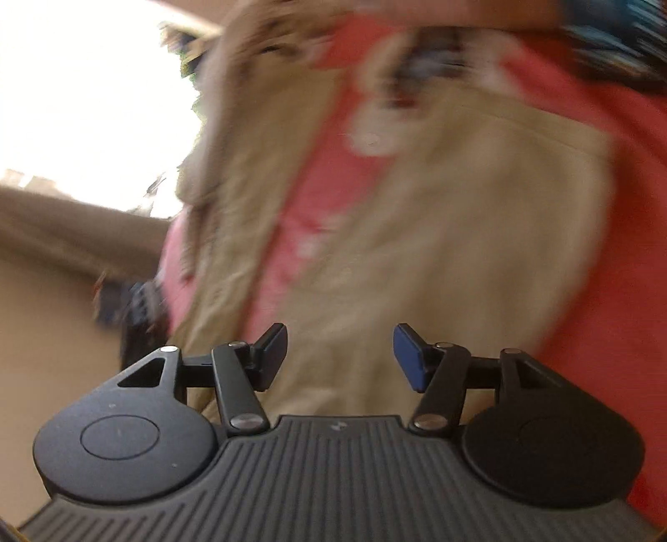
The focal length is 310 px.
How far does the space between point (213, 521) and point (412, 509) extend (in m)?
0.03

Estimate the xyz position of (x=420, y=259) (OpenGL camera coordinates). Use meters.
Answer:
(0.059, 0.013, -0.219)

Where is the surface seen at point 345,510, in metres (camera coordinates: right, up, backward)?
(0.001, -0.036, -0.038)

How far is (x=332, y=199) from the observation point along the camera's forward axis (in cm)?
31.8

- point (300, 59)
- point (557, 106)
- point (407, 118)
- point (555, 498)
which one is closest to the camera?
point (555, 498)

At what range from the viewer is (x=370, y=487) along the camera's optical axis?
0.140 ft

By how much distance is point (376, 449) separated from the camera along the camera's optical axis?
5.2cm

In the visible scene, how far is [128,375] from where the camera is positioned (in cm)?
7.3

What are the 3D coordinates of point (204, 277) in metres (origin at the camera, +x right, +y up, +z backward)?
(-0.235, 0.002, -0.509)

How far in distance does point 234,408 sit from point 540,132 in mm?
230

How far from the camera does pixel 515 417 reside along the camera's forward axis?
0.181 feet

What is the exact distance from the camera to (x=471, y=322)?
0.18 metres

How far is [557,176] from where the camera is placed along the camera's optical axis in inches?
6.05

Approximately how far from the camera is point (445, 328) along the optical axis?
196mm

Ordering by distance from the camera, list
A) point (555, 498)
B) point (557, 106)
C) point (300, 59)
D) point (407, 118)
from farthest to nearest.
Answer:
point (300, 59) → point (407, 118) → point (557, 106) → point (555, 498)

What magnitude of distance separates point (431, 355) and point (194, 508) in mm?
86

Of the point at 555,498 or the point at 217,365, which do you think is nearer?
the point at 555,498

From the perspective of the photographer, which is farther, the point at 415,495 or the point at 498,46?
the point at 498,46

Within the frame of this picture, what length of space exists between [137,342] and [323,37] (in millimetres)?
840

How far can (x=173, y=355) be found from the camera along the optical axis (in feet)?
0.28

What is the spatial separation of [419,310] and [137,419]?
18.8 centimetres

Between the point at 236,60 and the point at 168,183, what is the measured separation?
2.21 meters

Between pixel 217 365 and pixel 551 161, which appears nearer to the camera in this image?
pixel 217 365
